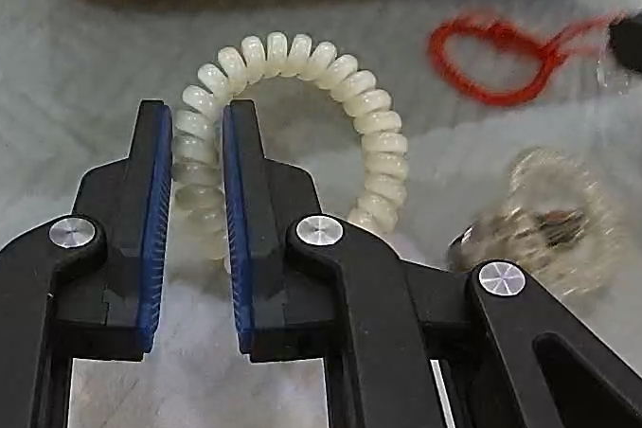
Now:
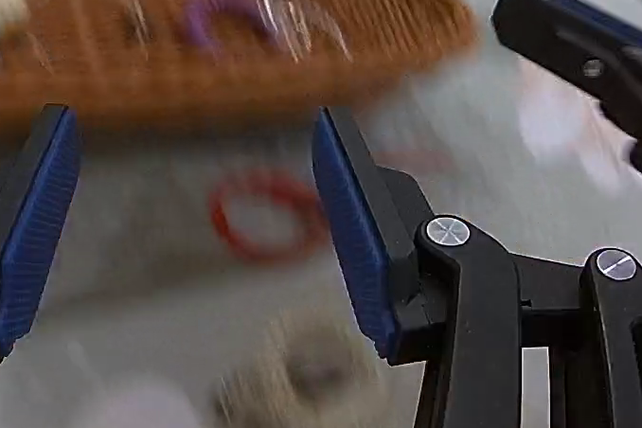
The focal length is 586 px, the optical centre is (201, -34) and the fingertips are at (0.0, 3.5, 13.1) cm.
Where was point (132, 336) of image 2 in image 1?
[361, 175]
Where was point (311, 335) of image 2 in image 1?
[553, 174]
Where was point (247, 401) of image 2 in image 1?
[496, 241]
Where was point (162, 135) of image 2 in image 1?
out of view
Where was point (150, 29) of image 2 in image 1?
out of view
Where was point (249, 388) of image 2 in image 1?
[493, 228]
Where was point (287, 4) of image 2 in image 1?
out of view
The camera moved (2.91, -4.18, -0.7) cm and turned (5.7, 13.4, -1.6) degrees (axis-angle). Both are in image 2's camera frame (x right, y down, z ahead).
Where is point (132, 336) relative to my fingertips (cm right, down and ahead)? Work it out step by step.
Match in image 1: (361, 175)
Lens distortion: too large to triangulate
Estimated depth ≈ 15.8 cm
Right of the camera ≈ -2.2 cm
Down from the camera ≈ 11.7 cm
From the fingertips = (right, down, depth) - fingertips = (-2.2, 11.7, 15.8) - (0.0, 3.5, 13.1) = (-2.2, 8.2, 2.7) cm
Would the fingertips close on that exact spot? no
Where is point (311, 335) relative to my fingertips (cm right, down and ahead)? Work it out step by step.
Match in image 1: (553, 174)
Lens distortion: too large to triangulate
Estimated depth ≈ 16.4 cm
Right of the camera ≈ 3.7 cm
Down from the camera ≈ 12.2 cm
From the fingertips = (right, down, depth) - fingertips = (3.7, 12.2, 16.4) - (0.0, 3.5, 13.1) = (3.7, 8.7, 3.3) cm
Would the fingertips close on that exact spot? no
